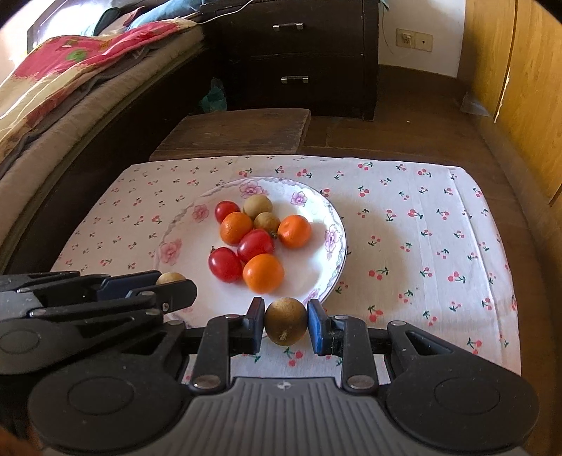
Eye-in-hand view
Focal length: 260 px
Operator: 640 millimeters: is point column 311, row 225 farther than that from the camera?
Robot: No
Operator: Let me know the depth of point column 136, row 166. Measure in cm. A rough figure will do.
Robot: 42 centimeters
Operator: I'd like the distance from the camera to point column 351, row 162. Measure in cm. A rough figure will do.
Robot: 33 centimeters
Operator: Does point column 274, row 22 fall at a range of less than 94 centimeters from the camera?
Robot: Yes
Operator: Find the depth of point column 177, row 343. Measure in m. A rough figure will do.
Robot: 0.08 meters
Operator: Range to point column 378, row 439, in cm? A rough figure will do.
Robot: 4 centimeters
